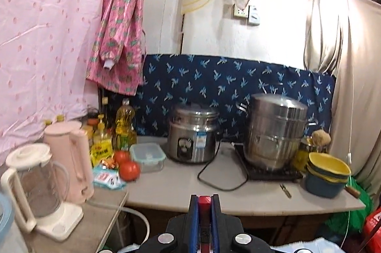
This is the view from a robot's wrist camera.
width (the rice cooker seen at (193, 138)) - 225 mm
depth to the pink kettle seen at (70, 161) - 477 mm
